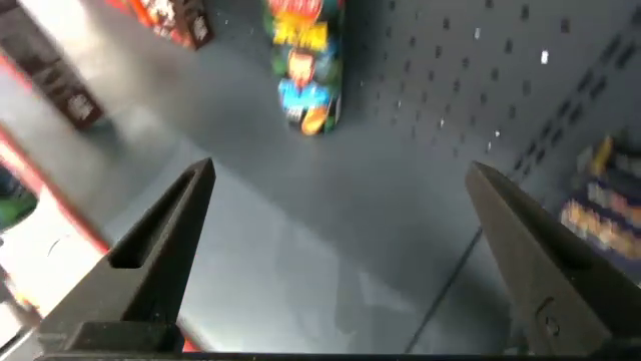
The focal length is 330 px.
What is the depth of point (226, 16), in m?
0.48
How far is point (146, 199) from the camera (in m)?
0.36
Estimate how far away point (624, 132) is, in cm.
26.6
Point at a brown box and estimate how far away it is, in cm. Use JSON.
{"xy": [30, 51], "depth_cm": 33.0}
